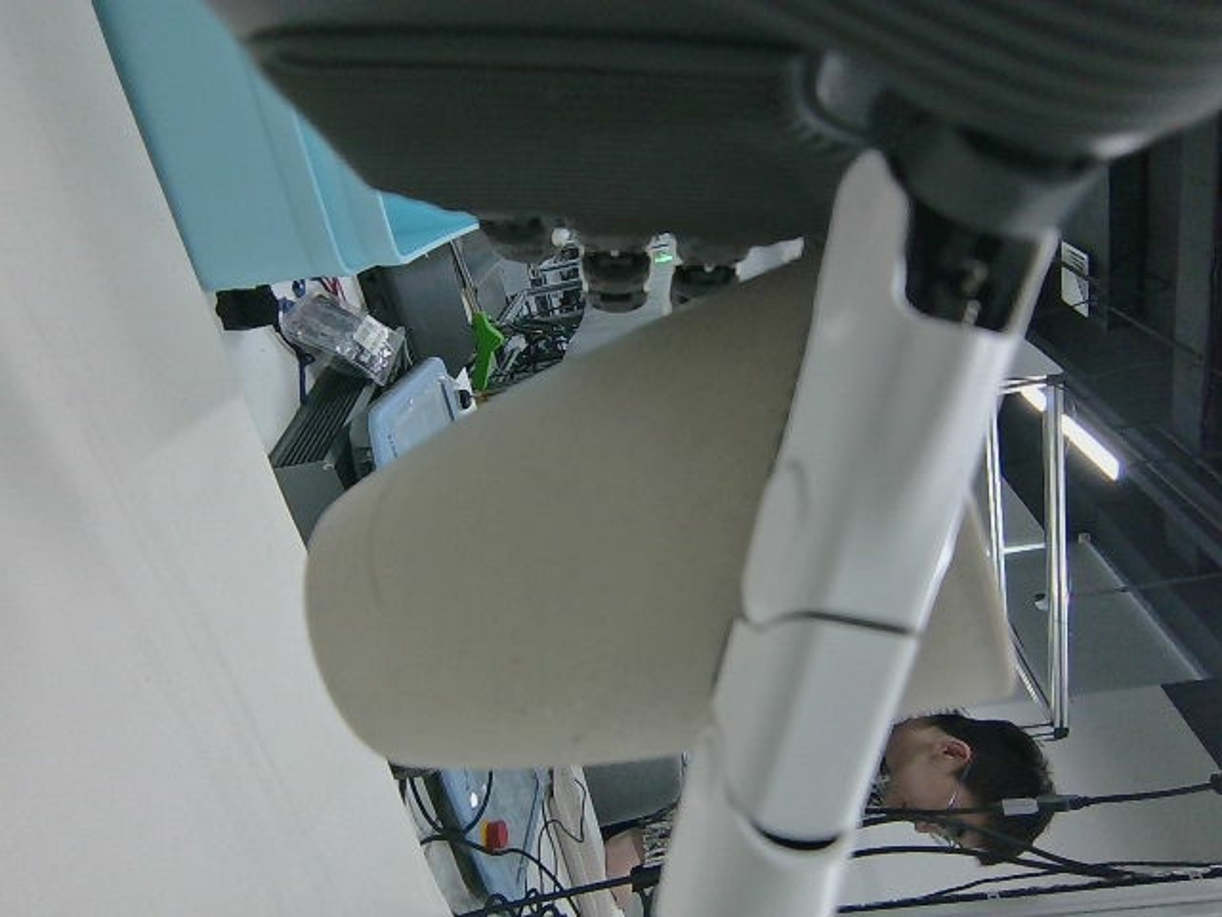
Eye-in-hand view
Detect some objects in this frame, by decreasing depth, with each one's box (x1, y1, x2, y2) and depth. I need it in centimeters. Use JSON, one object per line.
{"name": "blue plastic box", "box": [369, 357, 464, 468], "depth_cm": 78.9}
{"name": "clear plastic bag", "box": [281, 292, 405, 386], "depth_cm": 76.4}
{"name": "light blue plastic bin", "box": [94, 0, 475, 290], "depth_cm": 48.6}

